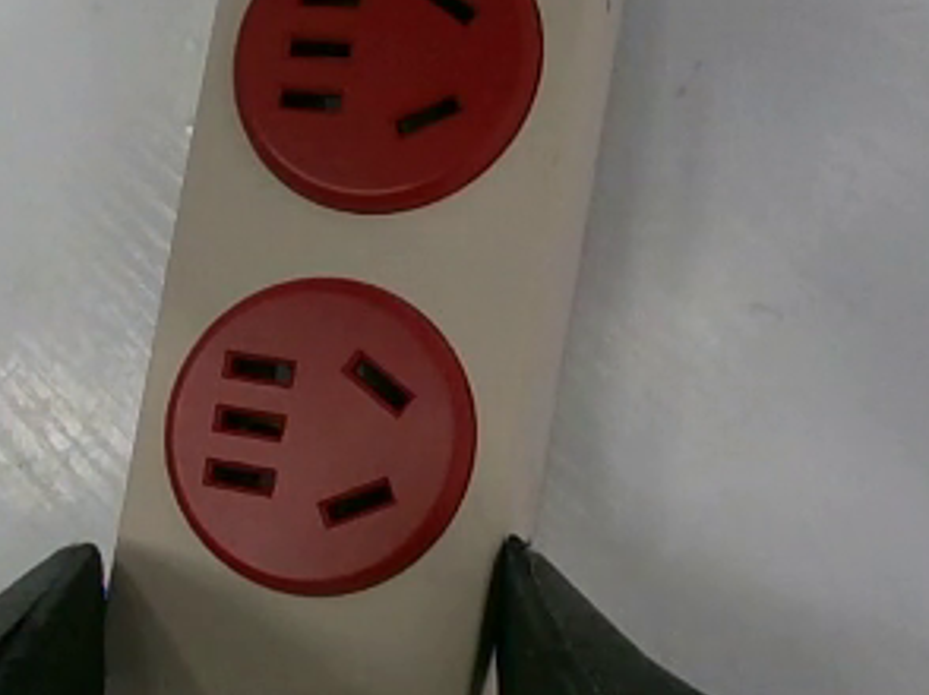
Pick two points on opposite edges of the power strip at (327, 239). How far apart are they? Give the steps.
Physical span ≈ 4.8 cm
Opposite edges: (181, 213), (573, 285)
Span in pixels = √((573 − 181)² + (285 − 213)²) = 399 px
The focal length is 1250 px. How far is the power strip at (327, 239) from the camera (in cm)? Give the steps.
Depth = focal length × physical span / span in pixels = 1250 × 4.8 / 399 = 15.0 cm
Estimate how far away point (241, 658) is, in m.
0.14
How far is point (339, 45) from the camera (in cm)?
14.5
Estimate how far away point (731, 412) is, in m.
0.16
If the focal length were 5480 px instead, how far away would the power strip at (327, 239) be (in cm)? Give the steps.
Depth = focal length × physical span / span in pixels = 5480 × 4.8 / 399 = 65.9 cm
